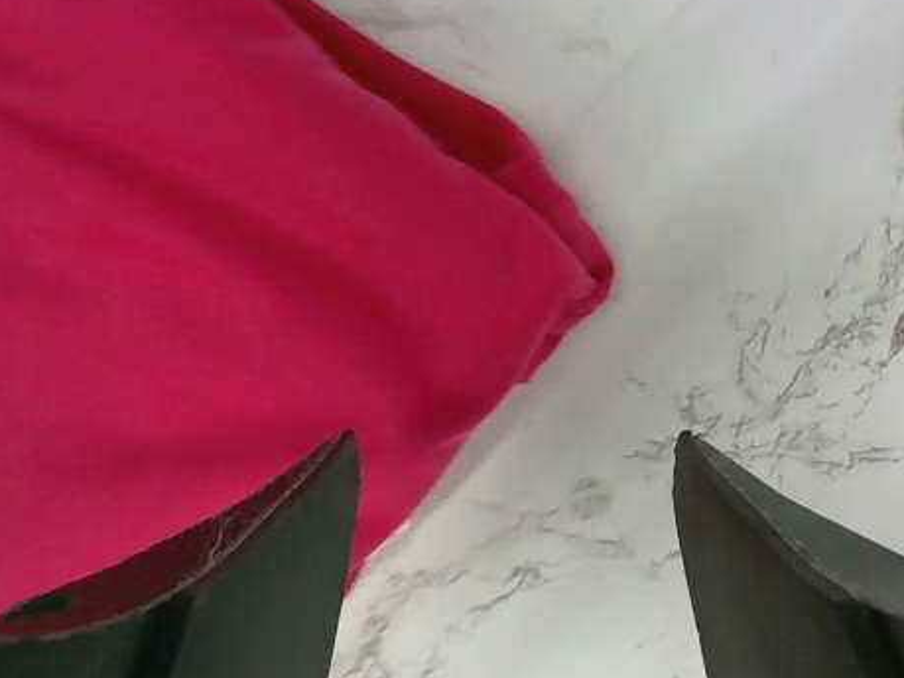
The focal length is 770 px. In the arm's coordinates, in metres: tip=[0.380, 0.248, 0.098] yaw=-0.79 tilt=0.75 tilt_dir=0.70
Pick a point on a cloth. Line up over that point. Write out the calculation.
Cloth: pixel (209, 239)
Going straight down, the gripper lands at: (500, 411)
Error right in the image ≈ -0.068 m
Error up in the image ≈ 0.044 m
Image right, in the arm's axes = (cos(yaw), sin(yaw)) = (cos(-0.79), sin(-0.79)) = (0.704, -0.710)
Image up, in the arm's axes = (-sin(yaw), cos(yaw)) = (0.710, 0.704)
Move = error right * image right + error up * image up = -0.068 * (0.704, -0.710) + 0.044 * (0.710, 0.704) = (-0.017, 0.079) m
Goal = tip + move = (0.380, 0.248) + (-0.017, 0.079) = (0.363, 0.327) m
Distance to move = sqrt((-0.017)^2 + 0.079^2) = 0.081 m
Lined up already (within 0.02 m)? 0.081 >= 0.02, so no
